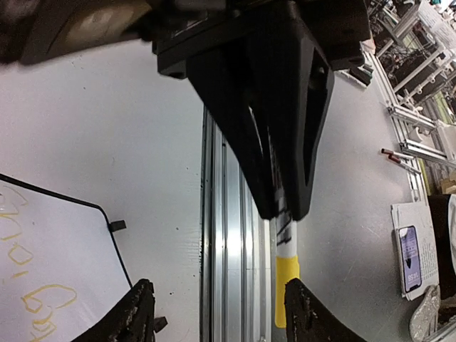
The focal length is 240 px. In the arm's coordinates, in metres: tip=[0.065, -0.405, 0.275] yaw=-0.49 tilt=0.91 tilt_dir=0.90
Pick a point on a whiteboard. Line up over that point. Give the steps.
Whiteboard: pixel (64, 277)
Spot straight below the gripper: (182, 277)
Error right in the image ≈ -0.123 m
Error up in the image ≈ -0.010 m
Image right, in the arm's axes = (cos(yaw), sin(yaw)) = (cos(-0.49), sin(-0.49)) = (0.882, -0.471)
Image up, in the arm's axes = (-sin(yaw), cos(yaw)) = (0.471, 0.882)
Move = error right × image right + error up × image up = -0.123 × (0.882, -0.471) + (-0.010) × (0.471, 0.882) = (-0.113, 0.049) m
New position = tip + move = (0.065, -0.405) + (-0.113, 0.049) = (-0.048, -0.356) m
Length of the move = √((-0.113)² + 0.049²) = 0.123 m
Lined up already (within 0.02 m)? 0.123 ≥ 0.02, so no
